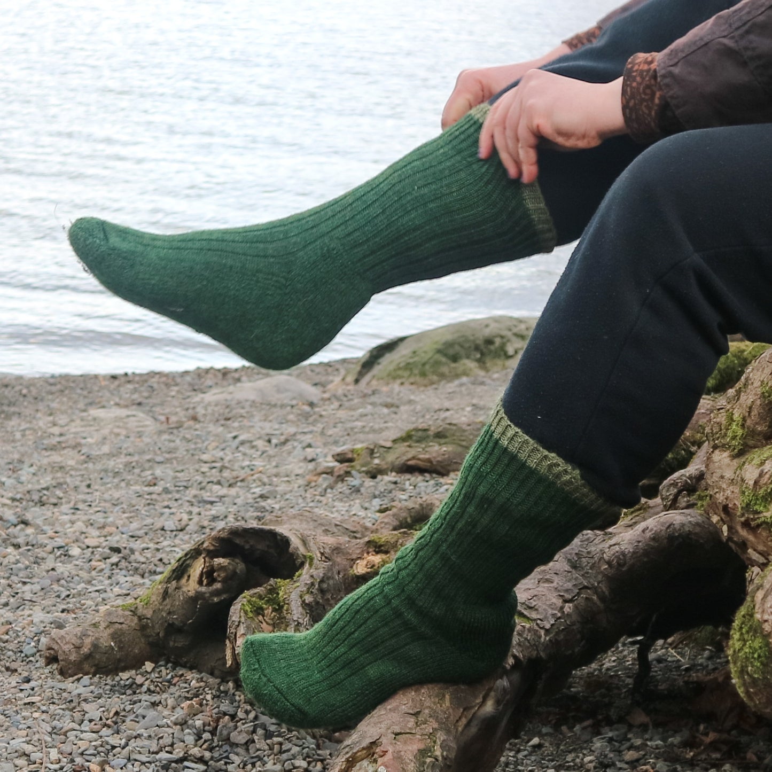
In this image, is the ribbed wool sock at <327, 251> narrower than 0.6 feet?
yep
Give me a length estimate for the sock cuff at <528, 197>. Give it in feet. Tell me briefly.
Estimated 0.5 feet.
How long is the ribbed wool sock at <327, 251> in reality in feet? Tell me briefly.
I'd put the ribbed wool sock at <327, 251> at 1.4 feet.
What is the longest measurement of the mossy rock at <446, 352> in feet? Tell me briefly.
It comes to about 1.5 feet.
